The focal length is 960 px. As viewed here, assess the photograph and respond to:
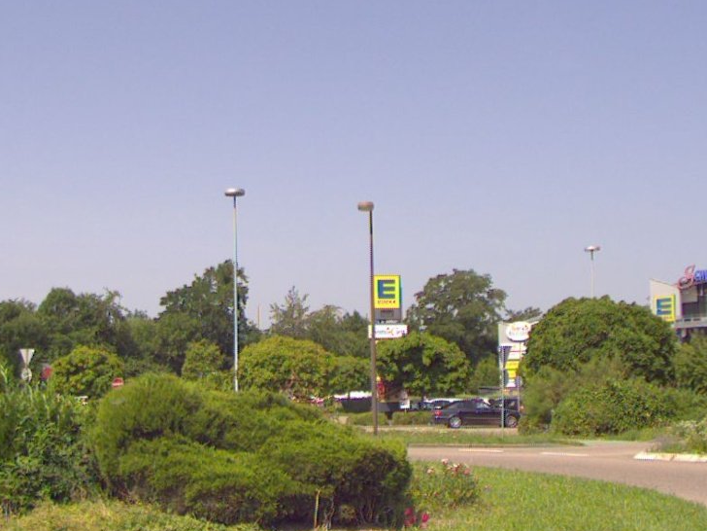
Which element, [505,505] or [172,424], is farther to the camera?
[505,505]

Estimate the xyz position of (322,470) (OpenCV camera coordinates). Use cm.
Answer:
(-28, 179, 860)

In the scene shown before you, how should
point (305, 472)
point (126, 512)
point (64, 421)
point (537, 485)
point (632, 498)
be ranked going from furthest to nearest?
point (537, 485) > point (632, 498) > point (64, 421) > point (305, 472) > point (126, 512)

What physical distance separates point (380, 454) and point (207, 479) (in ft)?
5.39

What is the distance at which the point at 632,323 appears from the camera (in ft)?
133

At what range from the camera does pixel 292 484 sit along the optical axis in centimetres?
847

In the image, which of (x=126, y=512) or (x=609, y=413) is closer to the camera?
(x=126, y=512)

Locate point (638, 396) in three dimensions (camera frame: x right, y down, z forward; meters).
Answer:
(10.33, 4.68, 36.67)

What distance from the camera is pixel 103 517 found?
7.92 m

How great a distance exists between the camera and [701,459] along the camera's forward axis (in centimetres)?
2128

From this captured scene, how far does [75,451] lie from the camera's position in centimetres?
929

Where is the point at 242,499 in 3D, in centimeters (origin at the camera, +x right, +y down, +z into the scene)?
(-97, 196, 818)

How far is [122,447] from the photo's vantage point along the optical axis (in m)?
8.58

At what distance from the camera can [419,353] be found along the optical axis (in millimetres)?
55130

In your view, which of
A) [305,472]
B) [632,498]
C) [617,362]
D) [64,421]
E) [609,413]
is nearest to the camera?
[305,472]

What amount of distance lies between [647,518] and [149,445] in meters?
4.83

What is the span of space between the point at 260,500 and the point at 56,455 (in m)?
2.58

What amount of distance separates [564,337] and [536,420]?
3415mm

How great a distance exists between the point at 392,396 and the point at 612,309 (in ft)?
63.1

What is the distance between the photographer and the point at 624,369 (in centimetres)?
3950

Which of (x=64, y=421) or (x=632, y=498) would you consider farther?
(x=632, y=498)

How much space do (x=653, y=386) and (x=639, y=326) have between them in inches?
154

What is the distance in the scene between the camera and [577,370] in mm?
37825
